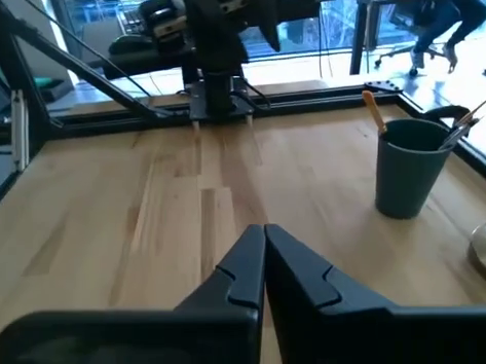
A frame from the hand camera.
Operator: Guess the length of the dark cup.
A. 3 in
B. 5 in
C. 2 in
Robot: B
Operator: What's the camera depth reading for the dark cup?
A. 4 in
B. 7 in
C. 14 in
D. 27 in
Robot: C
